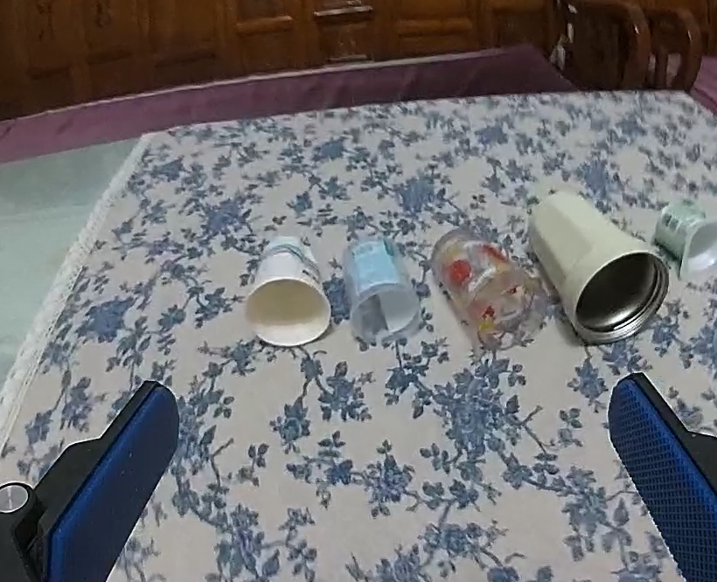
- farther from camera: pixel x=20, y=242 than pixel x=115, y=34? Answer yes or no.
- no
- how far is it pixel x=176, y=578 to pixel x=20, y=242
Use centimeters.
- 54.4 cm
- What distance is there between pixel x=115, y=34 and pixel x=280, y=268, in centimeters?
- 133.2 cm
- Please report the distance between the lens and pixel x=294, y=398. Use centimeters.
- 41.8 cm
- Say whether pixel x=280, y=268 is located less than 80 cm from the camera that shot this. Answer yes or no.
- yes
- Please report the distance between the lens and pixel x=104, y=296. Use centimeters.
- 53.3 cm
